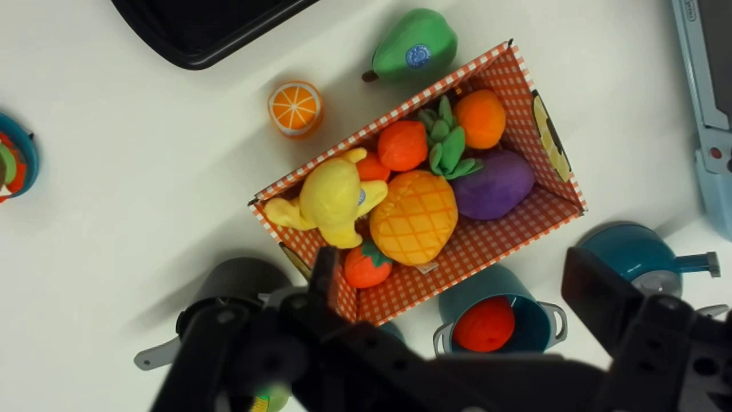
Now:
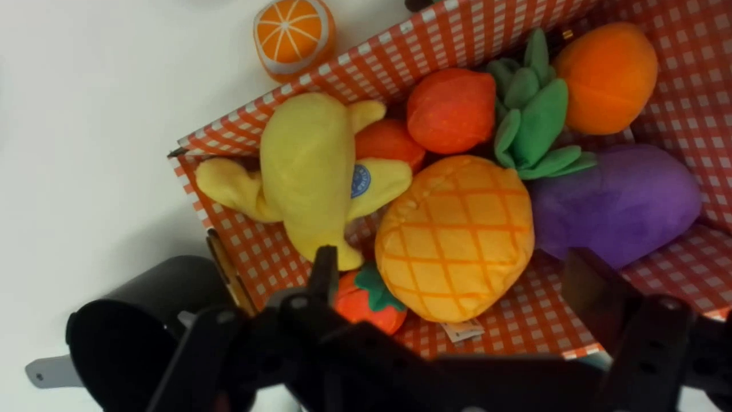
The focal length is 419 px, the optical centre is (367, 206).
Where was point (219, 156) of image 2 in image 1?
[273, 197]
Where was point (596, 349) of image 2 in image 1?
[494, 261]
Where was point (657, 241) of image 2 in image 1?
[516, 201]
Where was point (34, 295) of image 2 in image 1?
[106, 311]
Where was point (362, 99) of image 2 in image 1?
[352, 148]
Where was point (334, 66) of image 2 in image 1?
[346, 143]
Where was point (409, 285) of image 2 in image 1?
[397, 249]
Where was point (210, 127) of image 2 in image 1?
[276, 185]
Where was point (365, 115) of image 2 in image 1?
[356, 158]
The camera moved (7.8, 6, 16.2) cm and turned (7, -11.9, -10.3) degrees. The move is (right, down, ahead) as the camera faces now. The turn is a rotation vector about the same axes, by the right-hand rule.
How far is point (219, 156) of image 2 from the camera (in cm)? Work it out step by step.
Same point in image 1: (273, 197)
Lens distortion: small
Without the rotation = (273, 197) rotated by (-7, 11.9, 10.3) degrees = (360, 239)
Parallax in x = 360 − 219 = 141 px
Pixels from centre = 360 − 367 = -7 px
Depth = (focal length × move right − pixels from centre × move ahead) / parallax = (419 × 7.8 − (-7) × 16.2) / 141 = (3268.2 − (-113.4)) / 141 = 3381.6 / 141 = 24.0 cm
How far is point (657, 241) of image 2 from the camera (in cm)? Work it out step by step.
Same point in image 1: (516, 201)
Lens distortion: small
Without the rotation = (516, 201) rotated by (-7, 11.9, 10.3) degrees = (619, 293)
Parallax in y = 293 − 241 = 52 px
Pixels from centre = 293 − 206 = 87 px
Depth = (focal length × move down − pixels from centre × move ahead) / parallax = (419 × 6 − 87 × 16.2) / 52 = (2514 − 1409.4) / 52 = 1104.6 / 52 = 21.2 cm
